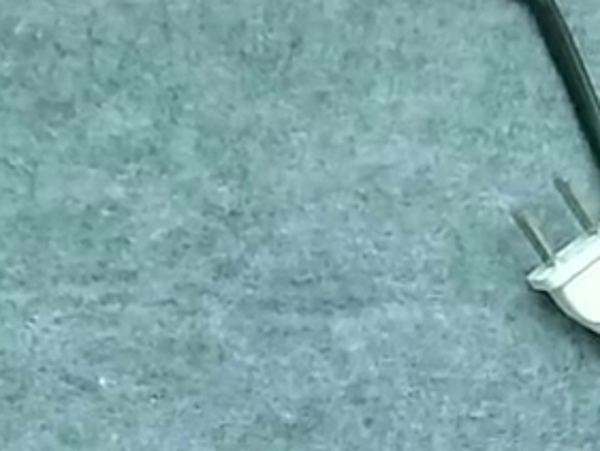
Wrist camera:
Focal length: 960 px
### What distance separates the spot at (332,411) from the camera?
22.3 centimetres

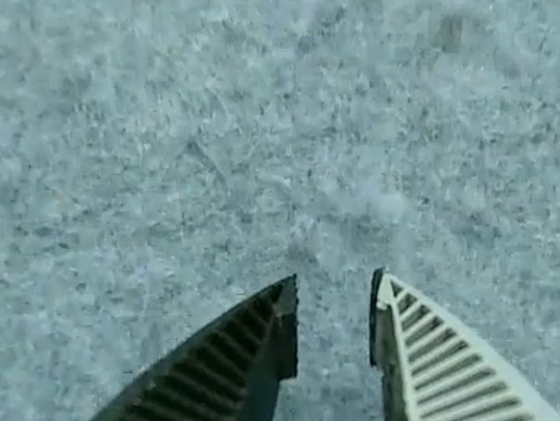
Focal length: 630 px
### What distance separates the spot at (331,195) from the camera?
13.9 centimetres

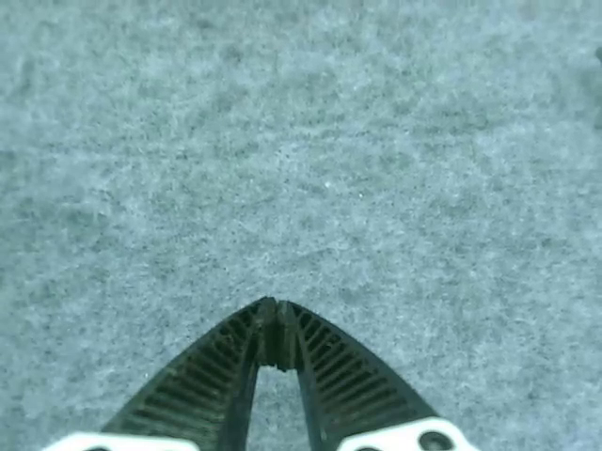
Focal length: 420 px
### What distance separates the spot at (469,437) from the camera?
14.3 centimetres

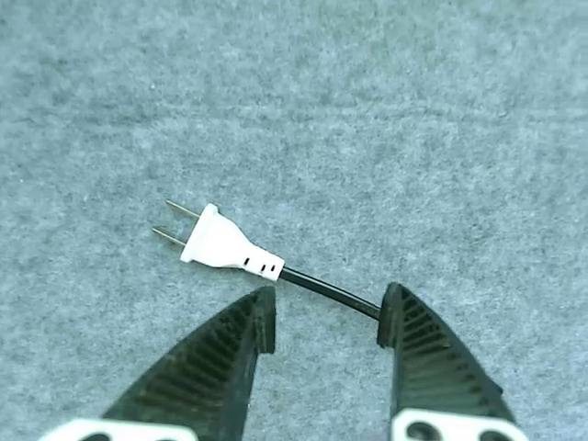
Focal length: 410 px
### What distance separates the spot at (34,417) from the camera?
18.0 centimetres

